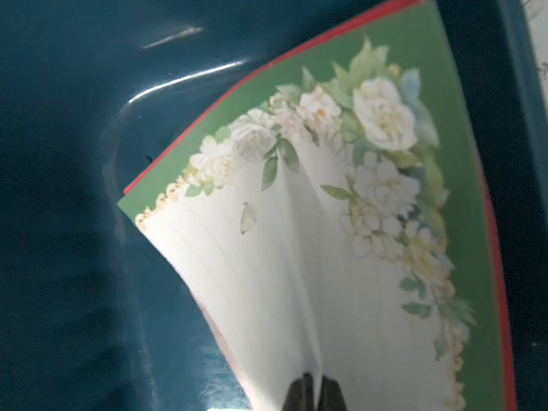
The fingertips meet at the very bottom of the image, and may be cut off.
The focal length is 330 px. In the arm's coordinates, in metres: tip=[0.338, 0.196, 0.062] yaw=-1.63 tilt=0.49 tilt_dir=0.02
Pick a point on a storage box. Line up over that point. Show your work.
Storage box: at (11, 226)
Spot straight below the gripper: (325, 339)
Error right in the image ≈ -0.101 m
Error up in the image ≈ 0.045 m
Image right, in the arm's axes = (cos(yaw), sin(yaw)) = (cos(-1.63), sin(-1.63)) = (-0.059, -0.998)
Image up, in the arm's axes = (-sin(yaw), cos(yaw)) = (0.998, -0.059)
Move = error right × image right + error up × image up = -0.101 × (-0.059, -0.998) + 0.045 × (0.998, -0.059) = (0.051, 0.098) m
Target = tip + move = (0.338, 0.196) + (0.051, 0.098) = (0.389, 0.294) m
Distance to move = √(0.051² + 0.098²) = 0.110 m
Lined up already (within 0.02 m)? 0.110 ≥ 0.02, so no
